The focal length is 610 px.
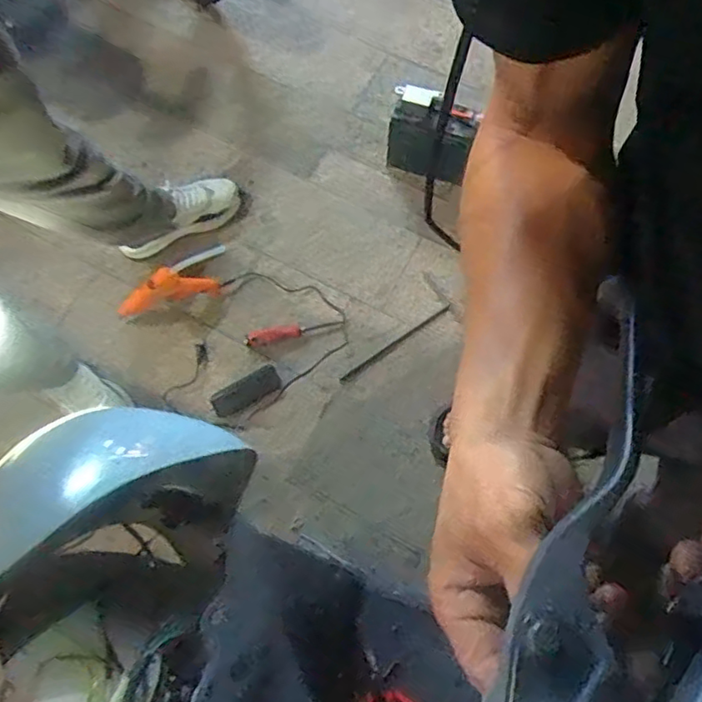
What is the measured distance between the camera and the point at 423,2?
1469 mm

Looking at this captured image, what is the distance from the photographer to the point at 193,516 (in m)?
0.857

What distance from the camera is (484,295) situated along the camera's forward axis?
0.346m

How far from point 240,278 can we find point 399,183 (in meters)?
0.410

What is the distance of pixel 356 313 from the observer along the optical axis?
1240mm

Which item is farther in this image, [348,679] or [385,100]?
[385,100]

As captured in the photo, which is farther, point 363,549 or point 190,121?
point 190,121

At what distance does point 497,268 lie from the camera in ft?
1.129

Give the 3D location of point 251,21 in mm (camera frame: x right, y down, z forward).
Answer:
(-239, -793, 1473)

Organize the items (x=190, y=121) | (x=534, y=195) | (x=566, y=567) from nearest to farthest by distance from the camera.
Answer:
(x=566, y=567) < (x=534, y=195) < (x=190, y=121)

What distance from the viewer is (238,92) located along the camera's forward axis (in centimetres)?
135.6

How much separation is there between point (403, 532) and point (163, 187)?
799mm

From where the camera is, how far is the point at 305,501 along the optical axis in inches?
45.01

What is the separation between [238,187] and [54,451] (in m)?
0.795

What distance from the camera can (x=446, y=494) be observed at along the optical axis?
0.293 metres

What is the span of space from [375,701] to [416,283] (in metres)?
0.769

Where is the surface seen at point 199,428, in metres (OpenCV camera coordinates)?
(-0.171, 0.088, 0.693)

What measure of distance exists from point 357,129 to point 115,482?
0.975 metres

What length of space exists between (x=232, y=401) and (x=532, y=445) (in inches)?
36.10

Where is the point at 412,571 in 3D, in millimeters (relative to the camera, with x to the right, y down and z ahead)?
(109, 392, 1090)

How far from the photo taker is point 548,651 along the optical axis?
19.7 cm

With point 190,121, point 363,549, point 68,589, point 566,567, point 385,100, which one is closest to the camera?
point 566,567

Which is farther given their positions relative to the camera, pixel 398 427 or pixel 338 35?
pixel 338 35
